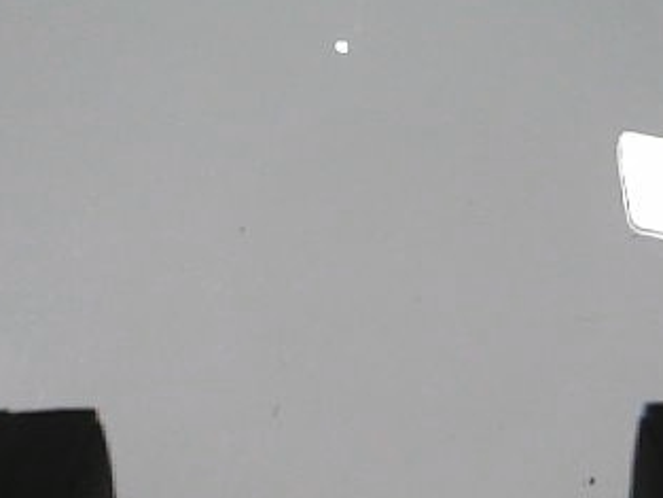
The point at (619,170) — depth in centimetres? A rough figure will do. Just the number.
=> 64
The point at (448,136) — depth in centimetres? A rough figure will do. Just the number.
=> 63
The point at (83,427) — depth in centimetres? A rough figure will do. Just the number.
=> 11
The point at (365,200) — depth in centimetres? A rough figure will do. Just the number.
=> 58
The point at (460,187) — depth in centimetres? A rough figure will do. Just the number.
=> 61
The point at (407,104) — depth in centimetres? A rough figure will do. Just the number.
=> 65
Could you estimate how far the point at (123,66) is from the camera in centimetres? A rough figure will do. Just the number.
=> 62
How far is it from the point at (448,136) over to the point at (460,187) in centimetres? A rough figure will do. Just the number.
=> 4
